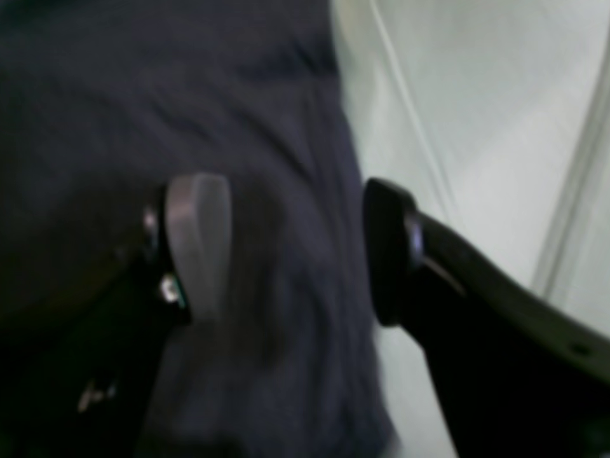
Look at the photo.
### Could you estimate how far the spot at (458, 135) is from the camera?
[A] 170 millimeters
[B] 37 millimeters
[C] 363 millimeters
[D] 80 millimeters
[A]

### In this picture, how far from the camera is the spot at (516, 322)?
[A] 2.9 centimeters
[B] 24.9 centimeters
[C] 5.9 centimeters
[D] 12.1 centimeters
[C]

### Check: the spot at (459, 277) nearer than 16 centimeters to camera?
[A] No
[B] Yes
[B]

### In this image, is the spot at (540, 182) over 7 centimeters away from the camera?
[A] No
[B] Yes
[B]

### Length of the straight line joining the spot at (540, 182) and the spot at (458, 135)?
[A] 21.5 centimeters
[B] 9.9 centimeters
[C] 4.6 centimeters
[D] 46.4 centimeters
[C]

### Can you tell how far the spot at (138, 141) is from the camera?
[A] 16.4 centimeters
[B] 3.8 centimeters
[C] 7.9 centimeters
[A]

